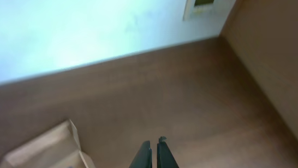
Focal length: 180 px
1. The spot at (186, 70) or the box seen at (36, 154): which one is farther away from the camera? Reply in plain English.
the spot at (186, 70)
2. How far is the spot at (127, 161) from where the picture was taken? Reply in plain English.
I'd estimate 54.5cm.
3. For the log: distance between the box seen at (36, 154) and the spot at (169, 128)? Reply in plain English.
Straight line: 41.6cm.
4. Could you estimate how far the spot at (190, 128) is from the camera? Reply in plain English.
About 60.4cm from the camera.
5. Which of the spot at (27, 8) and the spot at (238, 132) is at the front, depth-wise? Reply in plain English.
Closer: the spot at (27, 8)
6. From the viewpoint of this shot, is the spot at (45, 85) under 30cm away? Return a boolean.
False
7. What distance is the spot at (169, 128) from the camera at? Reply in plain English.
That's 60.3cm.
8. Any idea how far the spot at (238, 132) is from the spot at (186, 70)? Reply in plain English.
About 30.1cm apart.
